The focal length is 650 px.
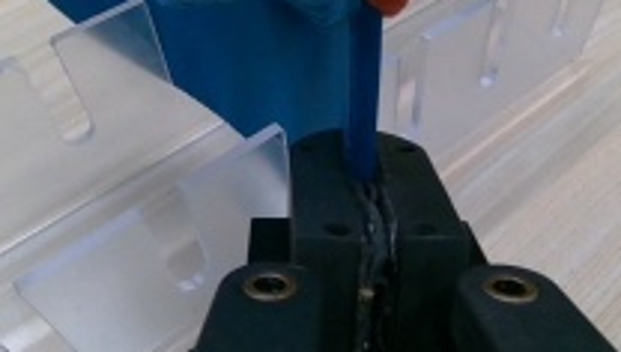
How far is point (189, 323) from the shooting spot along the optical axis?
0.601 feet

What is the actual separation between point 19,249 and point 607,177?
201 mm

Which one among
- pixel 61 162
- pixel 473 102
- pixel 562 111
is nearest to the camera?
pixel 61 162

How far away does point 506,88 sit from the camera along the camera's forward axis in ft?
0.763

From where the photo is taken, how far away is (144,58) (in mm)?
196

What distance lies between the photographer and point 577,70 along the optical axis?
10.33 inches

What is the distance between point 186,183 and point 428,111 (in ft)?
0.297

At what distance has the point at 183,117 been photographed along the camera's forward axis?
0.734 ft

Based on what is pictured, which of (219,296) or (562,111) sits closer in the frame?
(219,296)

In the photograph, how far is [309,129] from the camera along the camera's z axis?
15.8 cm

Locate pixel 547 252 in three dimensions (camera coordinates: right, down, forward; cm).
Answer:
(7.6, 2.4, 21.1)

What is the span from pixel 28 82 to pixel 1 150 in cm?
2.3

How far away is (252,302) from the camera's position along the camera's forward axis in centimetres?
7.0

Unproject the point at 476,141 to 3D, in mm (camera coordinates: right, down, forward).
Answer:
(61, -13, 238)

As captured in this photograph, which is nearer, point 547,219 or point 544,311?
point 544,311

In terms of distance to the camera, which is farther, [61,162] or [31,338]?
[61,162]

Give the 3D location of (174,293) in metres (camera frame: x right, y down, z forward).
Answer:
(-0.035, 0.030, 0.168)

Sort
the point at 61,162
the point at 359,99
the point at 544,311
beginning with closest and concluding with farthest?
1. the point at 544,311
2. the point at 359,99
3. the point at 61,162

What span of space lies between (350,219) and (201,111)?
15.0 cm

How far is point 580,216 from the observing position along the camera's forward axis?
0.219 meters

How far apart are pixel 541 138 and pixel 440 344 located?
17.4cm

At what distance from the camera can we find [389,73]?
176mm

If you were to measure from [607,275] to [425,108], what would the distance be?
7.8cm
